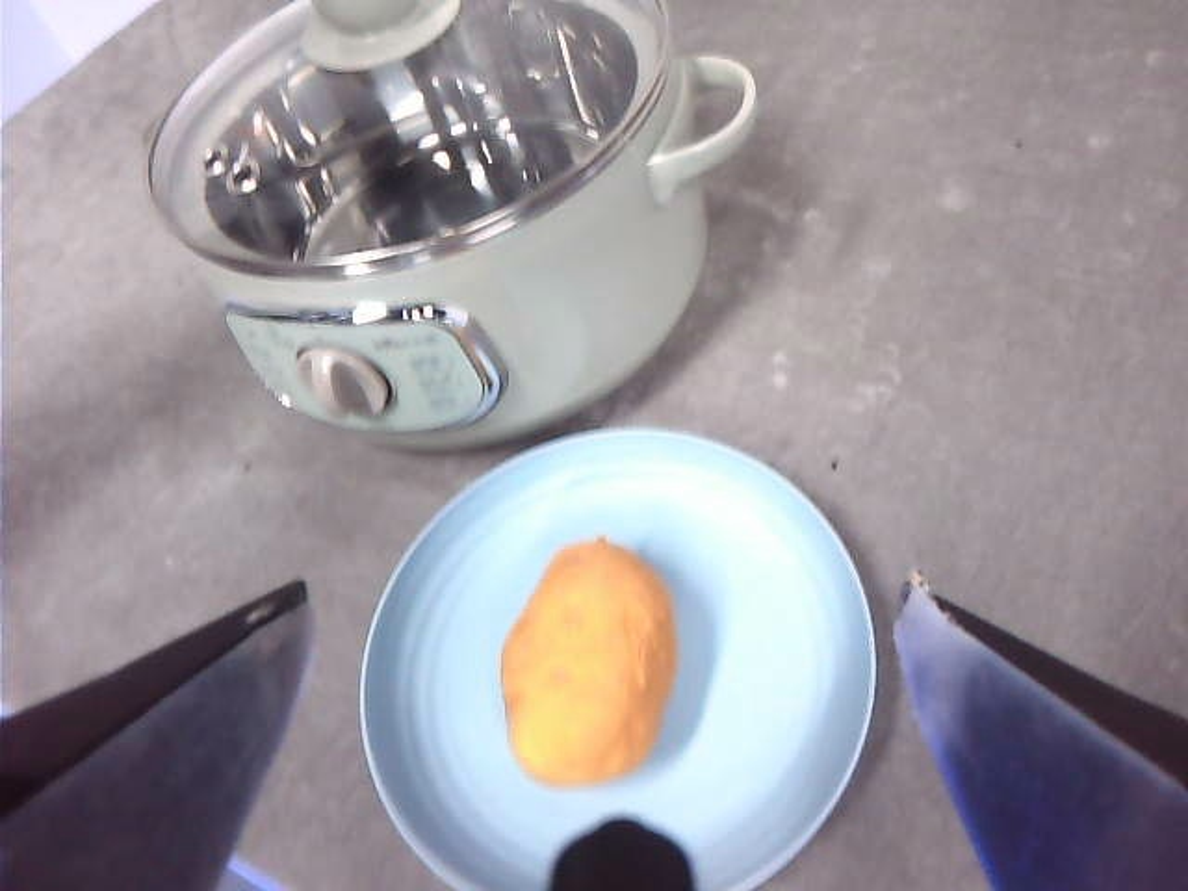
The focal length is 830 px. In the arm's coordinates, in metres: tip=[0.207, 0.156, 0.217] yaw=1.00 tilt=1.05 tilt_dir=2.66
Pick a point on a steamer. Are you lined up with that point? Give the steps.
Steamer: pixel (559, 279)
Spot straight below the gripper: (697, 886)
Gap right in the image ≈ -0.036 m
Gap up in the image ≈ 0.203 m
Image right, in the arm's axes = (cos(yaw), sin(yaw)) = (cos(1.00), sin(1.00)) = (0.540, 0.841)
Image up, in the arm's axes = (-sin(yaw), cos(yaw)) = (-0.841, 0.540)
Move = gap right × image right + gap up × image up = -0.036 × (0.540, 0.841) + 0.203 × (-0.841, 0.540) = (-0.190, 0.079) m
New position = tip + move = (0.207, 0.156) + (-0.190, 0.079) = (0.017, 0.235) m
Length of the move = √((-0.190)² + 0.079²) = 0.206 m
Lined up (within 0.02 m)? 0.206 ≥ 0.02, so no
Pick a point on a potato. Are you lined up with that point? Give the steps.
Potato: pixel (589, 658)
Spot straight below the gripper: (697, 886)
Gap right in the image ≈ -0.029 m
Gap up in the image ≈ 0.061 m
Image right, in the arm's axes = (cos(yaw), sin(yaw)) = (cos(1.00), sin(1.00)) = (0.540, 0.841)
Image up, in the arm's axes = (-sin(yaw), cos(yaw)) = (-0.841, 0.540)
Move = gap right × image right + gap up × image up = -0.029 × (0.540, 0.841) + 0.061 × (-0.841, 0.540) = (-0.067, 0.009) m
New position = tip + move = (0.207, 0.156) + (-0.067, 0.009) = (0.140, 0.165) m
Length of the move = √((-0.067)² + 0.009²) = 0.068 m
Lined up (within 0.02 m)? 0.068 ≥ 0.02, so no
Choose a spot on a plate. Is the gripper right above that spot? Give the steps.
Plate: pixel (780, 594)
Spot straight below the gripper: (697, 886)
Gap right in the image ≈ 0.042 m
Gap up in the image ≈ 0.103 m
Image right, in the arm's axes = (cos(yaw), sin(yaw)) = (cos(1.00), sin(1.00)) = (0.540, 0.841)
Image up, in the arm's axes = (-sin(yaw), cos(yaw)) = (-0.841, 0.540)
Move = gap right × image right + gap up × image up = 0.042 × (0.540, 0.841) + 0.103 × (-0.841, 0.540) = (-0.064, 0.091) m
New position = tip + move = (0.207, 0.156) + (-0.064, 0.091) = (0.143, 0.247) m
Length of the move = √((-0.064)² + 0.091²) = 0.111 m
Lined up (within 0.02 m)? 0.111 ≥ 0.02, so no
